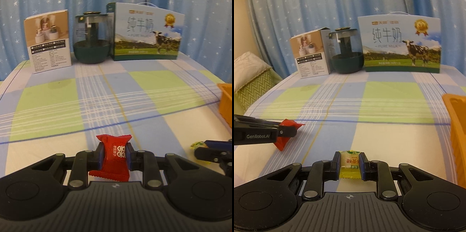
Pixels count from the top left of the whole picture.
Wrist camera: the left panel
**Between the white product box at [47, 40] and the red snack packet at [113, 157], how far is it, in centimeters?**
36.6 cm

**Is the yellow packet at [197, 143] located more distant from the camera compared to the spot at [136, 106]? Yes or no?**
no

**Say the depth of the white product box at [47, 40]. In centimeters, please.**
30.5 cm

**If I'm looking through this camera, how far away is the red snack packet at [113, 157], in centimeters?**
13.4 cm

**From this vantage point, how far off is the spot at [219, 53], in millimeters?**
586 mm

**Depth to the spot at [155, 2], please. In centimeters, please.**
48.0 cm

